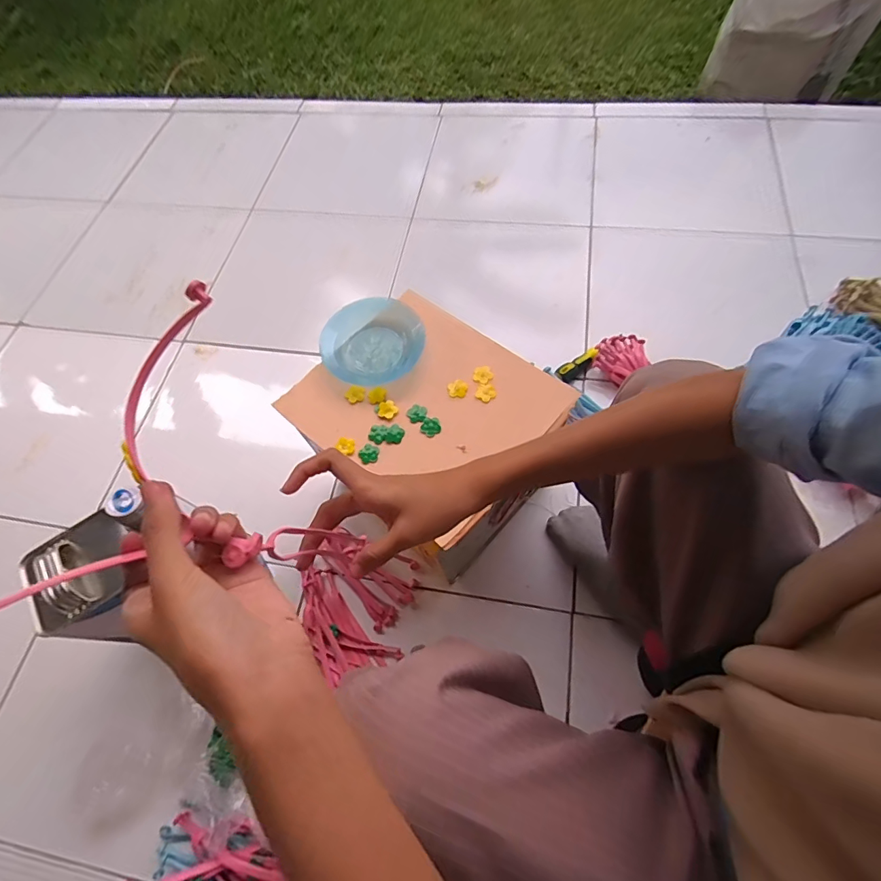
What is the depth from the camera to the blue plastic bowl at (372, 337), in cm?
58.4
